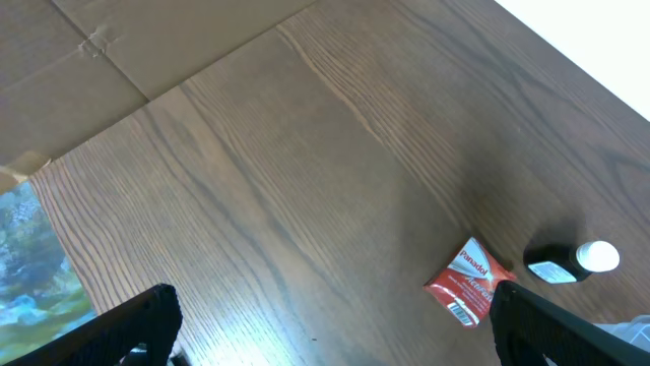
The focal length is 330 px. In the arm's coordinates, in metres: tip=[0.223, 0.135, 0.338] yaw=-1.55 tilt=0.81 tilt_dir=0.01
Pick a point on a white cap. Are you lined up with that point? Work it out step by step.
White cap: pixel (596, 254)
Where the gripper would land if it went straight down: (322, 304)
Gap right in the picture ~ 0.279 m
Gap up in the picture ~ 0.048 m
Picture right, in the arm's axes = (cos(yaw), sin(yaw)) = (cos(-1.55), sin(-1.55)) = (0.021, -1.000)
Picture up, in the arm's axes = (-sin(yaw), cos(yaw)) = (1.000, 0.021)
Move = gap right * picture right + gap up * picture up = 0.279 * (0.021, -1.000) + 0.048 * (1.000, 0.021) = (0.054, -0.278) m
Target = tip + move = (0.223, 0.135) + (0.054, -0.278) = (0.277, -0.143) m
Distance to move = sqrt(0.054**2 + (-0.278)**2) = 0.283 m
Lined up (within 0.02 m)? 0.283 >= 0.02, so no
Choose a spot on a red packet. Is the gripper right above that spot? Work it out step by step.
Red packet: pixel (463, 286)
Where the gripper would land if it went straight down: (322, 304)
Gap right in the picture ~ 0.169 m
Gap up in the picture ~ 0.021 m
Picture right, in the arm's axes = (cos(yaw), sin(yaw)) = (cos(-1.55), sin(-1.55)) = (0.021, -1.000)
Picture up, in the arm's axes = (-sin(yaw), cos(yaw)) = (1.000, 0.021)
Move = gap right * picture right + gap up * picture up = 0.169 * (0.021, -1.000) + 0.021 * (1.000, 0.021) = (0.025, -0.169) m
Target = tip + move = (0.223, 0.135) + (0.025, -0.169) = (0.248, -0.034) m
Distance to move = sqrt(0.025**2 + (-0.169)**2) = 0.171 m
Lined up (within 0.02 m)? 0.171 >= 0.02, so no
